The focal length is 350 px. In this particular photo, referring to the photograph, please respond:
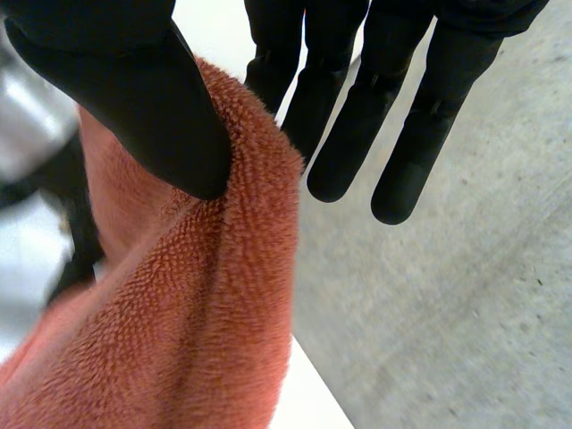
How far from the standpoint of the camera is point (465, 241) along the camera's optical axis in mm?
666

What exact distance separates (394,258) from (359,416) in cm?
31.3

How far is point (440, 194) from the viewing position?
2.351 feet

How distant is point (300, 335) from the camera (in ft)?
2.604

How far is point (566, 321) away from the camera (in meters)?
0.549

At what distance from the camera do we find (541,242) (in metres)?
0.599

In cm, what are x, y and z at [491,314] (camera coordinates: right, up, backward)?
(36.2, -17.8, -60.7)

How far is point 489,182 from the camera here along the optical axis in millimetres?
674

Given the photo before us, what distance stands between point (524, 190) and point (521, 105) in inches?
7.10

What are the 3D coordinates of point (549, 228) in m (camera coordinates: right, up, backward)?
(0.458, -0.029, -0.599)

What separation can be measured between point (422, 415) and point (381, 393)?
7.8cm

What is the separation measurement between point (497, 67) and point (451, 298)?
489 millimetres

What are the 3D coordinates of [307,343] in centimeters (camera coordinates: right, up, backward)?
(5.5, -29.2, -77.7)

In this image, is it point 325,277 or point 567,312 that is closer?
point 567,312

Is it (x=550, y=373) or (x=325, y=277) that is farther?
(x=325, y=277)

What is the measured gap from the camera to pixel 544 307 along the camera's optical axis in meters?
0.569

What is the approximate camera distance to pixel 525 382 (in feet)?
1.817

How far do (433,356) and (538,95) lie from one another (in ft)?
1.764

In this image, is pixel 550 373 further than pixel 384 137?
No

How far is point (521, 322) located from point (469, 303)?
0.081 metres

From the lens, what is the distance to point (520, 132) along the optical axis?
2.207ft
